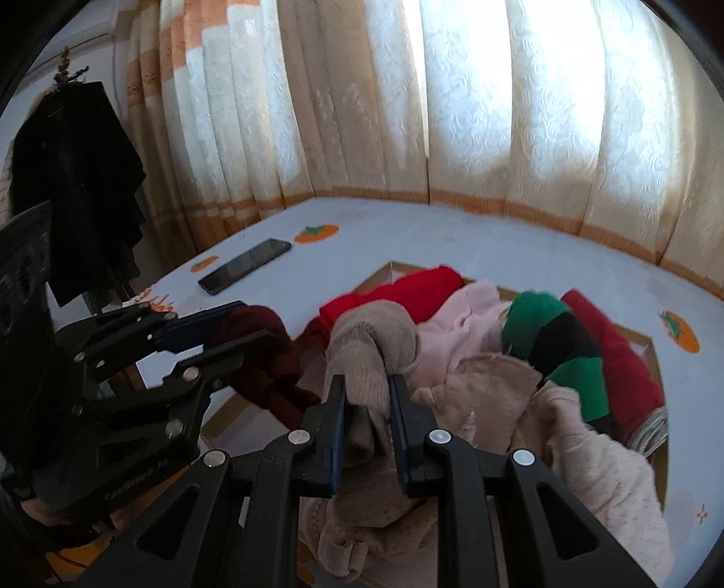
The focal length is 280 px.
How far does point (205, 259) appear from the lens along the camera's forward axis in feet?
1.61

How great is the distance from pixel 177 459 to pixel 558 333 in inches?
8.48

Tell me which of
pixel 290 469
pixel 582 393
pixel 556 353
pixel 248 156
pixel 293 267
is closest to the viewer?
pixel 290 469

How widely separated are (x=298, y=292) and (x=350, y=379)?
0.25 metres

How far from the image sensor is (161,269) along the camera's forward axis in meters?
1.32

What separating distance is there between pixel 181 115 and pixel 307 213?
34.40 inches

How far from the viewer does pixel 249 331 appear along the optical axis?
135mm

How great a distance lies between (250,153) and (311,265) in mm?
540

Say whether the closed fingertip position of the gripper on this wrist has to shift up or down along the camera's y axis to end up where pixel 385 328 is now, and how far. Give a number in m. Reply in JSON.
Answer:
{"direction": "up", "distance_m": 0.029}

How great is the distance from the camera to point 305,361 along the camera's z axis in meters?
0.24

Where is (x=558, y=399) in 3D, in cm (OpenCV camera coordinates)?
(9.6, 4.4, 10.9)

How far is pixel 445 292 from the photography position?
0.24 m

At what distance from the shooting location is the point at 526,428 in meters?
0.12

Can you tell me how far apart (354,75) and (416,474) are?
650 mm

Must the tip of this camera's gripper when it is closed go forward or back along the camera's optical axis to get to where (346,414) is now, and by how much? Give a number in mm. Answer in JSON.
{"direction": "back", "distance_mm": 25}

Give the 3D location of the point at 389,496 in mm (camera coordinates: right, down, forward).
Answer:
(11, 83, 106)

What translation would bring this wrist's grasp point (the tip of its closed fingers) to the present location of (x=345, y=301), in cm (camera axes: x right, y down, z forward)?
(-1.7, -4.4, 9.5)

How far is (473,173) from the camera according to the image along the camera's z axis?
460 mm

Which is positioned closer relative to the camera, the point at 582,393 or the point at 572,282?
the point at 582,393

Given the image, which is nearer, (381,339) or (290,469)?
(290,469)

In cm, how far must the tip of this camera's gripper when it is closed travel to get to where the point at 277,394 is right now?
4.6

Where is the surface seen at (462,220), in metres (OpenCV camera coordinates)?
(0.179, -0.168, 0.478)

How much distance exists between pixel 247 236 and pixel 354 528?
576 millimetres

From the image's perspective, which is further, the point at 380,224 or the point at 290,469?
the point at 380,224

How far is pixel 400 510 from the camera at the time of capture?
10.4 centimetres

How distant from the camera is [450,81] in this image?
34.9 centimetres

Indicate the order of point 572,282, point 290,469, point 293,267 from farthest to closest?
1. point 293,267
2. point 572,282
3. point 290,469
